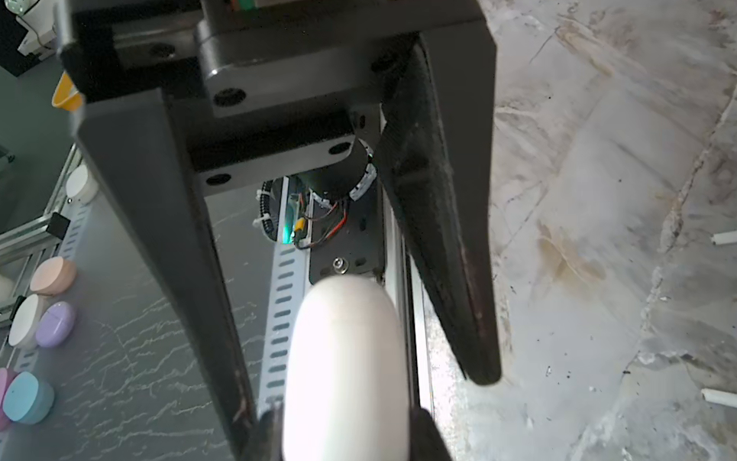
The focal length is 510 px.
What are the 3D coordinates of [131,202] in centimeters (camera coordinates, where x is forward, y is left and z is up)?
(10.7, 5.0, 0.6)

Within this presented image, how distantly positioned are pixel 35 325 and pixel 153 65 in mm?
597

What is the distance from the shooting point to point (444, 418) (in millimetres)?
366

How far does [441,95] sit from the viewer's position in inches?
4.90

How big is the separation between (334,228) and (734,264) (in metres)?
0.285

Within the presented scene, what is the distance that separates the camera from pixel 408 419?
8.7 centimetres

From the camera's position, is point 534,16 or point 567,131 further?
point 534,16

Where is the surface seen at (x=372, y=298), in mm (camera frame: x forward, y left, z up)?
(95, 0, -11)

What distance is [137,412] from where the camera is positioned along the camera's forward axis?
1.628 ft

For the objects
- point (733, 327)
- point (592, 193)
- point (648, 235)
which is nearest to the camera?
point (733, 327)

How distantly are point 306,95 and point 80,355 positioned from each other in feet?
1.810

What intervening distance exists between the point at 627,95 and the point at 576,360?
19.6 centimetres

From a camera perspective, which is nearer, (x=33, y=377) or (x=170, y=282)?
(x=170, y=282)

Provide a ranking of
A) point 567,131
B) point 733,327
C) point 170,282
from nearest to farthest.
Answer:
point 170,282
point 733,327
point 567,131

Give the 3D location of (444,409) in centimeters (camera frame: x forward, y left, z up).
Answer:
(36.8, -5.0, -10.8)

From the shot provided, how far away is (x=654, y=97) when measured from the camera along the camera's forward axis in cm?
38.8

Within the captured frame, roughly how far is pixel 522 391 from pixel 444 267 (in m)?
0.243

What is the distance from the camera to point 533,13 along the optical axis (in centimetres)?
48.1

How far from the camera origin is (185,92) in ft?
0.404

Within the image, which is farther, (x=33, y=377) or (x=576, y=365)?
(x=33, y=377)

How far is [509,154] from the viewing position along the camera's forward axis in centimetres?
42.7

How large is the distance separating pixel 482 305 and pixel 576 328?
0.818ft

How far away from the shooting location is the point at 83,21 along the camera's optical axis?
0.111 metres
